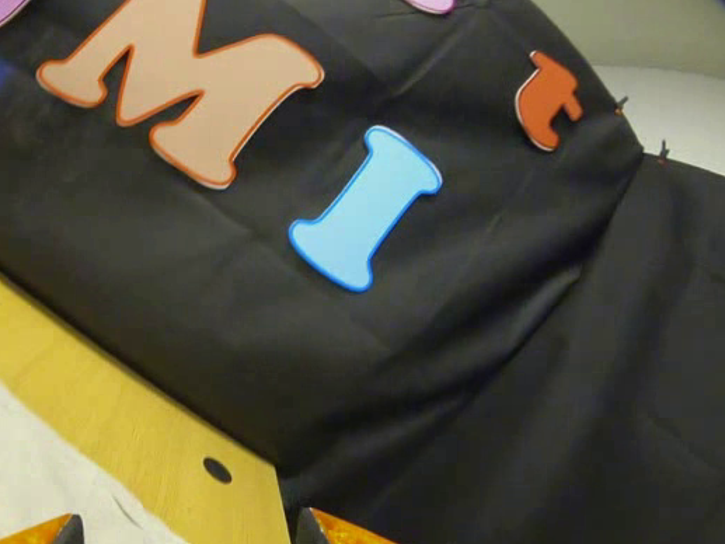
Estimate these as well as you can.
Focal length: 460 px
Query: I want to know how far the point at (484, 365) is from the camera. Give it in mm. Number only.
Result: 893
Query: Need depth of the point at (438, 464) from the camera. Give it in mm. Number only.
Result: 846
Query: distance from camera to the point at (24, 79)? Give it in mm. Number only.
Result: 510
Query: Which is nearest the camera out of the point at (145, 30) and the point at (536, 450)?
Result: point at (145, 30)
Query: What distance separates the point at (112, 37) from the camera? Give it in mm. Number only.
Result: 543
